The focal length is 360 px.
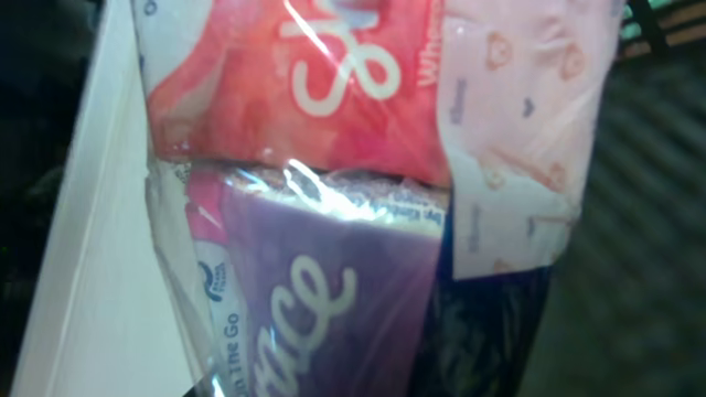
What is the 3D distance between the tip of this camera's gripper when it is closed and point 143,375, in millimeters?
335

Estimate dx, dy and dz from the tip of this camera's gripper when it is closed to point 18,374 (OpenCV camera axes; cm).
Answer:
(-29.2, 11.9, 21.6)

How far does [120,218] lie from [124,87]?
0.121 m

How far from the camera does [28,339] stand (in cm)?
31.3

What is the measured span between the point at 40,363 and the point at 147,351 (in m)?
0.082

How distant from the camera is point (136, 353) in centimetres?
32.8

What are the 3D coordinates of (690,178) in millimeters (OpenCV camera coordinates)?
(244, -15, 257)

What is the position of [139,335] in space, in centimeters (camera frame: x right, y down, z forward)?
(-19.9, 12.7, 32.9)

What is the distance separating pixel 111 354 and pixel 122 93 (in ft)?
0.779

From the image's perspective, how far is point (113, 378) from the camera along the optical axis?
1.046ft

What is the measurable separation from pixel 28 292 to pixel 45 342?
0.156ft

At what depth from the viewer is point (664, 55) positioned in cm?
28.6

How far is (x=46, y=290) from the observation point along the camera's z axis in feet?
1.038

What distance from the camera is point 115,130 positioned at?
32.4cm

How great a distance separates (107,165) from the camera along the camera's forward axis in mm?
319

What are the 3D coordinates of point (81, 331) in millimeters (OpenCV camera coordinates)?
(-237, 115, 308)

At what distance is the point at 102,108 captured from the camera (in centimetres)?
32.6

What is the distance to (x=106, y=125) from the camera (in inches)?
12.80

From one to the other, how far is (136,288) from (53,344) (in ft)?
0.258

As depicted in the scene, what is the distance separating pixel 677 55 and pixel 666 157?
0.275 ft
